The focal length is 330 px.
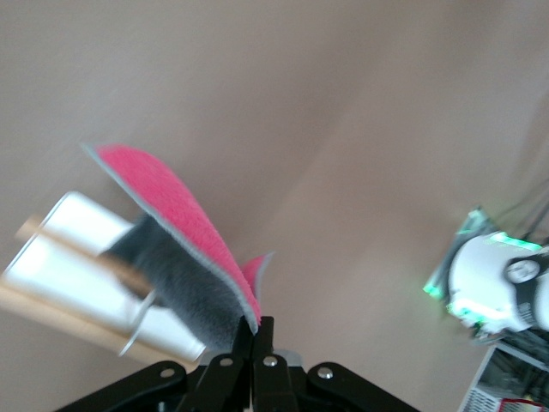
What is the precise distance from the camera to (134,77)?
0.380 metres

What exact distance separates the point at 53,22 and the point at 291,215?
35.2 cm

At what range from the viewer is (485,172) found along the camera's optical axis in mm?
644

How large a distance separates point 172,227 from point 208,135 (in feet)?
0.872

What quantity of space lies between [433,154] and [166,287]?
1.726 ft

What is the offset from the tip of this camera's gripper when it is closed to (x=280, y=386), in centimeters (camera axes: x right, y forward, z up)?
(1.1, -6.6, 1.0)

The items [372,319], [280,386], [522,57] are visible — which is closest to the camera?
[280,386]

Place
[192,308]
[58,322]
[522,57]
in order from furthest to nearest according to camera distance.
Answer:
[522,57]
[58,322]
[192,308]

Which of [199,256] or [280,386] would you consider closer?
[280,386]

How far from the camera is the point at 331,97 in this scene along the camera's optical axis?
0.489 meters

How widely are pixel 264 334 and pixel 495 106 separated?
27.69 inches

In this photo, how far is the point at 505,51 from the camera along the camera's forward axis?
0.638 meters

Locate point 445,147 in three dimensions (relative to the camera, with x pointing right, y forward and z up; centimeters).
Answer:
(30.2, 59.3, 11.2)

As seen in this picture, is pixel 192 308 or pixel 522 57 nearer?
pixel 192 308

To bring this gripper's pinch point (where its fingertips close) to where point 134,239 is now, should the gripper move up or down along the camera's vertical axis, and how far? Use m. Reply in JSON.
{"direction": "up", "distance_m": 0.032}

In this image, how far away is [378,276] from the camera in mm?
556

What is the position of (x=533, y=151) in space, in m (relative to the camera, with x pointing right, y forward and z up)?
(0.545, 0.701, 0.124)

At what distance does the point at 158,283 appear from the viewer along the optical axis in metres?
0.229

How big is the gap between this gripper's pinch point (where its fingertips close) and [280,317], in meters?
0.336

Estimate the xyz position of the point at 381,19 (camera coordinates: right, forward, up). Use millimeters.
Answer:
(162, 514, 297)

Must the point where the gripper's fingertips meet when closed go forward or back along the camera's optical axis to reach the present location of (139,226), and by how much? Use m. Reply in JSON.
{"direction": "forward", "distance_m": 0.184}

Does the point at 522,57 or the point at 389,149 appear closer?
the point at 389,149

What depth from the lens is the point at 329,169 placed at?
0.498 m

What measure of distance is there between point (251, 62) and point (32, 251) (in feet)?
1.119

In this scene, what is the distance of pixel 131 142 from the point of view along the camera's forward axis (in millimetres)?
386

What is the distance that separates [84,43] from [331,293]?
1.504ft

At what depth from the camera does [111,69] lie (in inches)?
14.58
